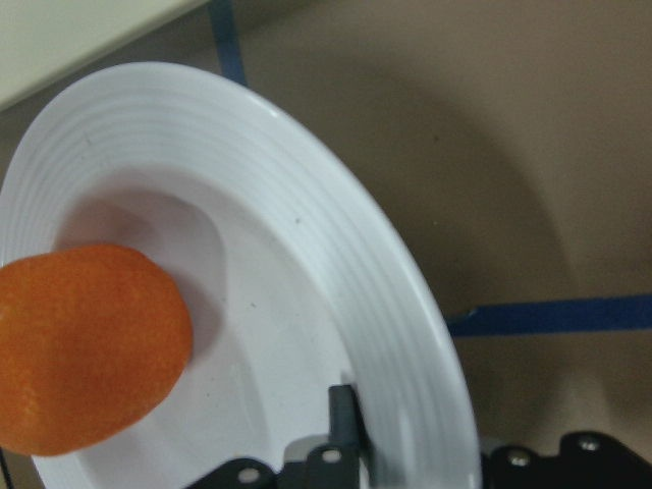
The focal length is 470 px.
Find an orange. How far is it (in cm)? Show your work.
Pixel: (96, 330)
Endpoints: (95, 245), (95, 441)
Size in the image = 441 - 245 = 196 px
Physical size ≈ 6.7 cm
Distance = focal length · physical size / size in the image = 470 · 6.7 / 196 = 16.1 cm
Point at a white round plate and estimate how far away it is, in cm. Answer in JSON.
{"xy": [159, 158], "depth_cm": 14.0}
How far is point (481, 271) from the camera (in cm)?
14.3
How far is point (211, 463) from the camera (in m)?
0.19
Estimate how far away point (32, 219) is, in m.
0.17
